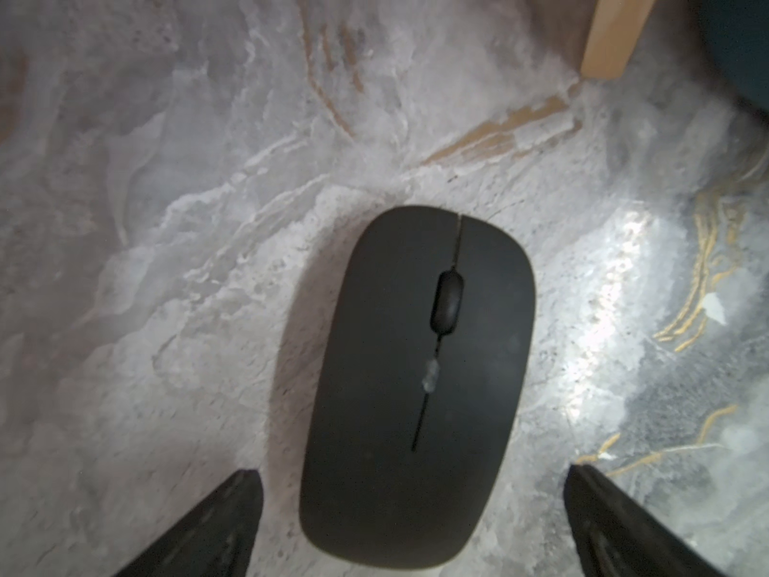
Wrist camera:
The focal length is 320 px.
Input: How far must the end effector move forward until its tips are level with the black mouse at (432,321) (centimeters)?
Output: About 1.4 centimeters.
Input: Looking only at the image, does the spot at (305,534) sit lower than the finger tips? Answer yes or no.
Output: Yes.
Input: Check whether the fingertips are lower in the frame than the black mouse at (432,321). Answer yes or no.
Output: Yes.
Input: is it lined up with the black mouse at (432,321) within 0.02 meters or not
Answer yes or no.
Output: No.
